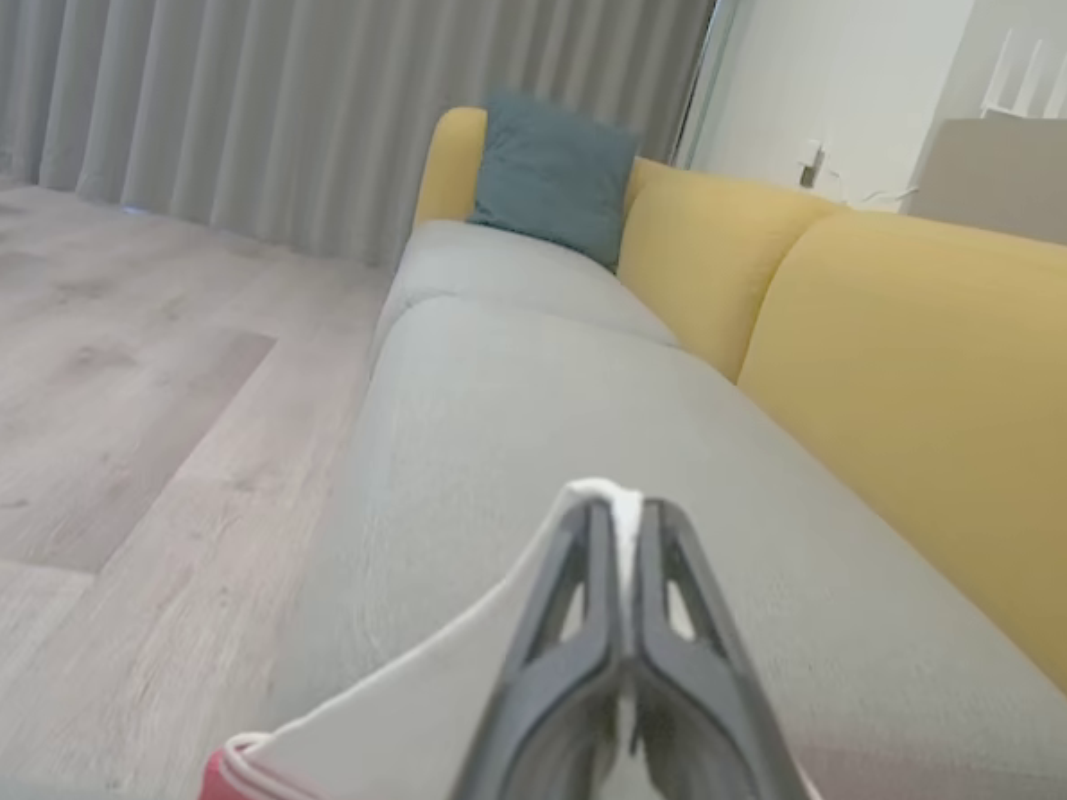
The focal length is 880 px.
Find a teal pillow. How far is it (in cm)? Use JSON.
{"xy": [553, 174], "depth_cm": 255.6}
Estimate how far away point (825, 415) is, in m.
1.232
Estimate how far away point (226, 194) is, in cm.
329.3
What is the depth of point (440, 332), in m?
1.188
